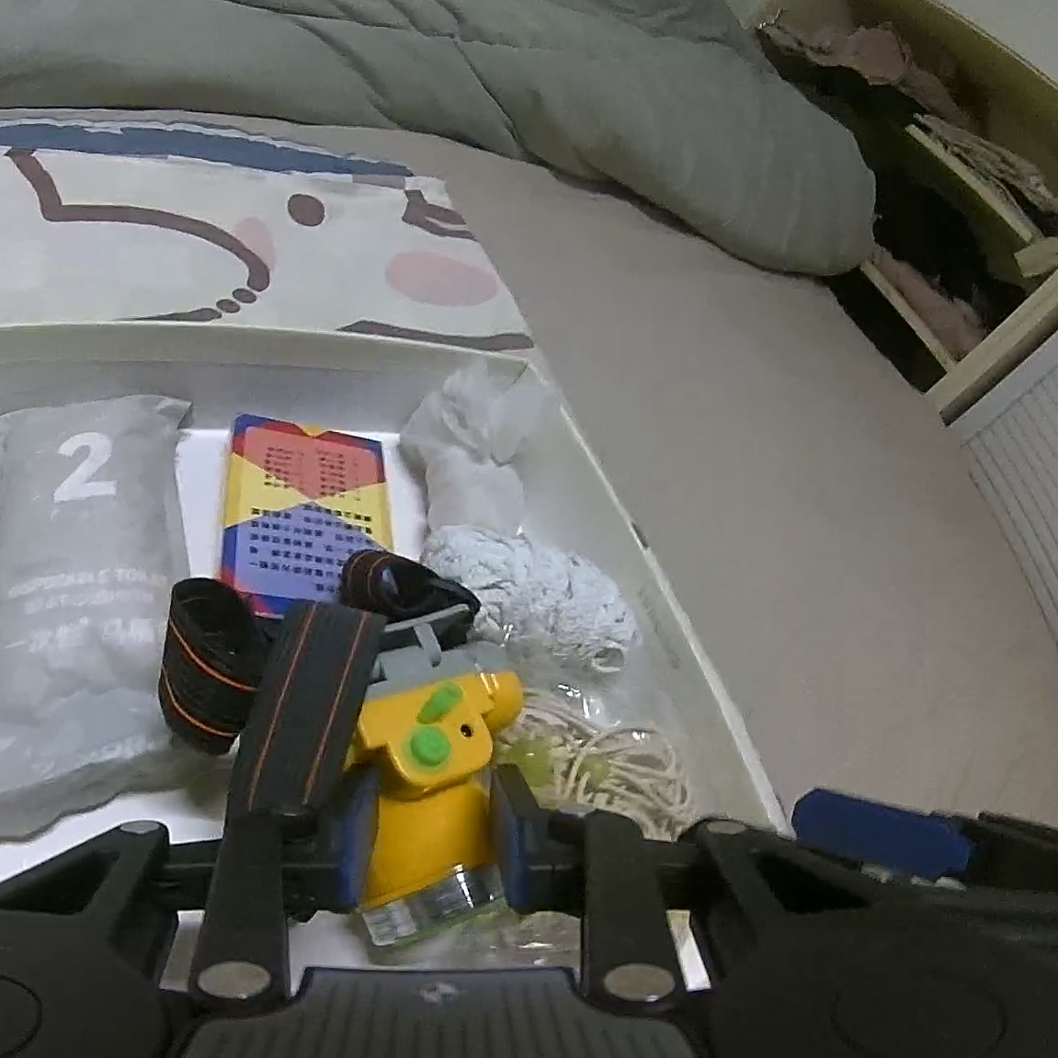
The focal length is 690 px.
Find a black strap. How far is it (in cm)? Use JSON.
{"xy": [216, 649], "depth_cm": 14.6}
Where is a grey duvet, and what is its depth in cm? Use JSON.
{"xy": [599, 64], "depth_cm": 54.3}
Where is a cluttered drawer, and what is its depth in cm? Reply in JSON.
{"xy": [956, 271], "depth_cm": 84.8}
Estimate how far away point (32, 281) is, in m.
0.248
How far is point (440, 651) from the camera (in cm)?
17.3
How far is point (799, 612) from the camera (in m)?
0.393
